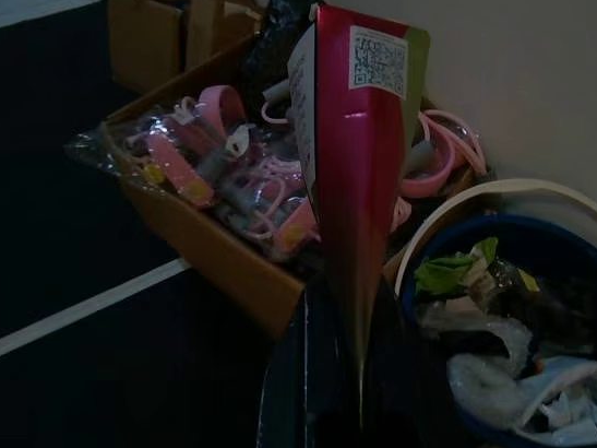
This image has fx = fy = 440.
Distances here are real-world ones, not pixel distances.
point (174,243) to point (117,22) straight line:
70 cm
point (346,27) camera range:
9 cm
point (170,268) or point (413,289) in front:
point (413,289)
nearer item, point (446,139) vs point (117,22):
point (446,139)
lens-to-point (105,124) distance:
70 cm
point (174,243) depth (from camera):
78 cm
